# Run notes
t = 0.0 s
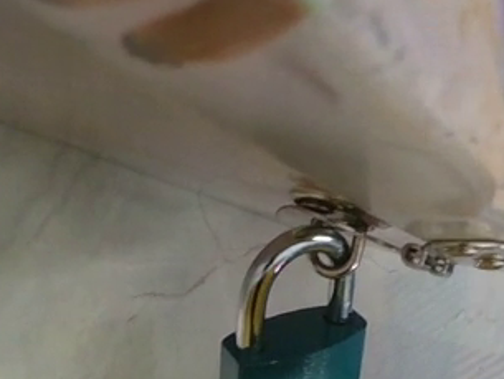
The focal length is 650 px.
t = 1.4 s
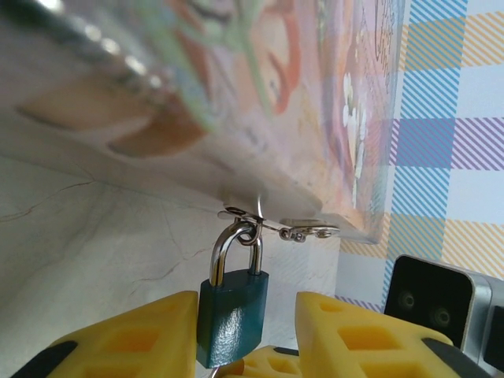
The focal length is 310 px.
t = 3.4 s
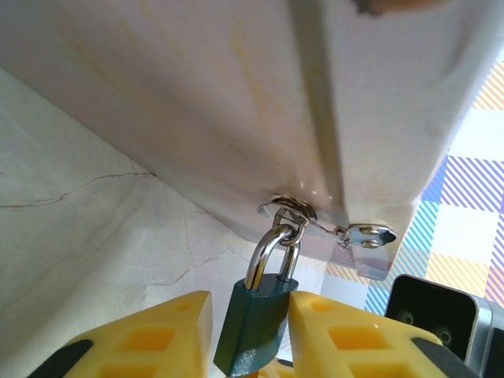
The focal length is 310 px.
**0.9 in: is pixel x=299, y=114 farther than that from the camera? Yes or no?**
Yes

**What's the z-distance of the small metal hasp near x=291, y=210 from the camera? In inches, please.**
Roughly 3.7 in

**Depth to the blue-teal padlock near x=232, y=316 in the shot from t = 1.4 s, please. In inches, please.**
Roughly 3.6 in

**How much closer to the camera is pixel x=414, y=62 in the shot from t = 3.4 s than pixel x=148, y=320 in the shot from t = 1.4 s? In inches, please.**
1.2 in

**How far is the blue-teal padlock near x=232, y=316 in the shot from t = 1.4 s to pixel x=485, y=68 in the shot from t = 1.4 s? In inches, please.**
Roughly 25.0 in

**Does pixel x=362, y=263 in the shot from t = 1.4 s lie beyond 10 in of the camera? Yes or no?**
Yes

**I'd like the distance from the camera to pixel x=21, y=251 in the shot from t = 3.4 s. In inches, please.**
Roughly 3.0 in

